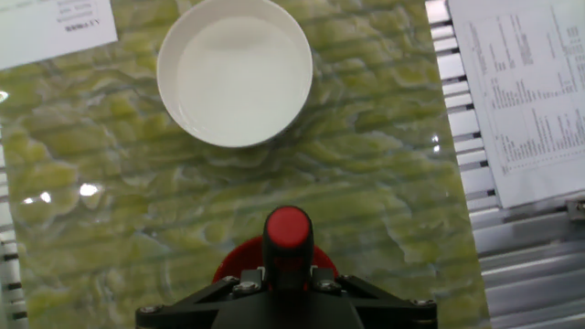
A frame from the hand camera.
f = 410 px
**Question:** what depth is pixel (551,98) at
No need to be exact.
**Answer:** 558 mm

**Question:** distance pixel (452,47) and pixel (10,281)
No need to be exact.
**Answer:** 677 mm

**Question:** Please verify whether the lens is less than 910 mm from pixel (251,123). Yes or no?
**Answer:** yes

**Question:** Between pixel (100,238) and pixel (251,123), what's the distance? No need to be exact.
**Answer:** 258 mm

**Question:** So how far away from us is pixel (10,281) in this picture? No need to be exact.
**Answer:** 557 mm

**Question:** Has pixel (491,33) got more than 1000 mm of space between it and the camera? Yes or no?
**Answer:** no

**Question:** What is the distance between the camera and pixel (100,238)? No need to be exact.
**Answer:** 557 mm

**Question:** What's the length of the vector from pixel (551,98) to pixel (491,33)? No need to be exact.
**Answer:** 119 mm

